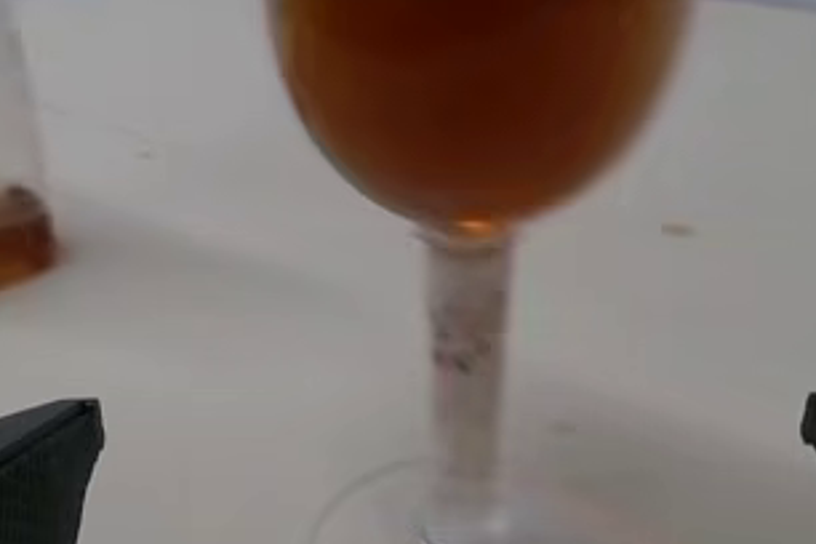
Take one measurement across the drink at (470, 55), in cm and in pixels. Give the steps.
True size ≈ 6.3 cm
Edges: (287, 76), (682, 32)
Apparent size = sqrt((682 - 287)^2 + (76 - 32)^2) = 397 px
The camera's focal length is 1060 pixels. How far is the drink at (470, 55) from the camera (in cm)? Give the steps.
Depth = focal length * true size / apparent size = 1060 * 6.3 / 397 = 16.8 cm
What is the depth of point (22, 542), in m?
0.080
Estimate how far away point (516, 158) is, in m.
0.164
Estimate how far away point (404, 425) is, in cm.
27.6
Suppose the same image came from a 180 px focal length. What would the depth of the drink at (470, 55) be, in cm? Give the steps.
Depth = focal length * true size / apparent size = 180 * 6.3 / 397 = 2.9 cm
